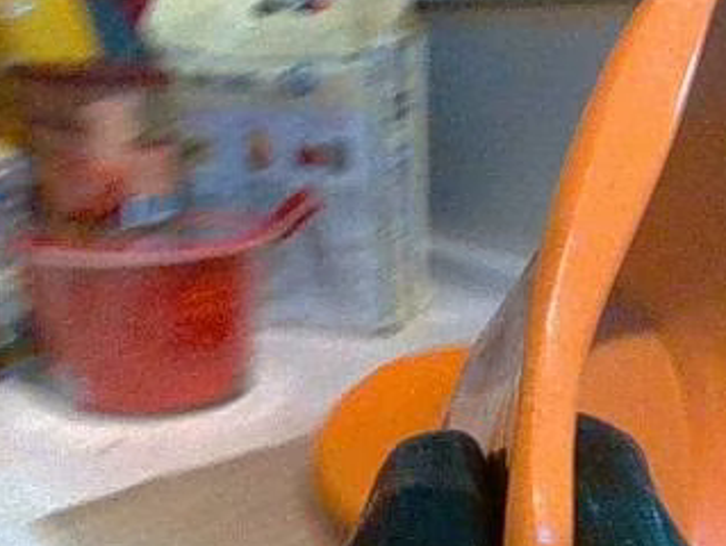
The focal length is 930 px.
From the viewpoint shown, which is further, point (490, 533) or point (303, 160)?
point (303, 160)

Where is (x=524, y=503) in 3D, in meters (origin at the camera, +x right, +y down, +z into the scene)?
(0.012, 0.017, 0.065)

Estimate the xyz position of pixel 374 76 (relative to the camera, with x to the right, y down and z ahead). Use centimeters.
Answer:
(0.7, -10.8, 52.5)

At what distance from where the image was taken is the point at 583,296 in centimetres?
7.3

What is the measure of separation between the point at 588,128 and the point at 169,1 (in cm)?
52.8

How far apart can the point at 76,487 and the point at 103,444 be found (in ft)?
0.151

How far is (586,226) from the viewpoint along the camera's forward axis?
0.076 metres

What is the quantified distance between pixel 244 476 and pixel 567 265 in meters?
0.320

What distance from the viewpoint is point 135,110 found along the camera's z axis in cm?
46.2

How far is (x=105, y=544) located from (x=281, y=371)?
0.203 meters

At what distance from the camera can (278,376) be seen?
1.661ft

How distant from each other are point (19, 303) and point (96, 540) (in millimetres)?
220

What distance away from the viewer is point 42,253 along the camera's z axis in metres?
0.427

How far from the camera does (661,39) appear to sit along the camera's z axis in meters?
0.087

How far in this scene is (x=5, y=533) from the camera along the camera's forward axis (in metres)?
0.332

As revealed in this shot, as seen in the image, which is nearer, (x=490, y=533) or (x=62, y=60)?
(x=490, y=533)

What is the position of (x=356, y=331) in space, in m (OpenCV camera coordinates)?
(-0.004, 0.037, 0.579)

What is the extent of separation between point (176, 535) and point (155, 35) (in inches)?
13.15

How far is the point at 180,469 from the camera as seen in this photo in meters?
0.381

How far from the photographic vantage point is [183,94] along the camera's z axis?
1.817 ft
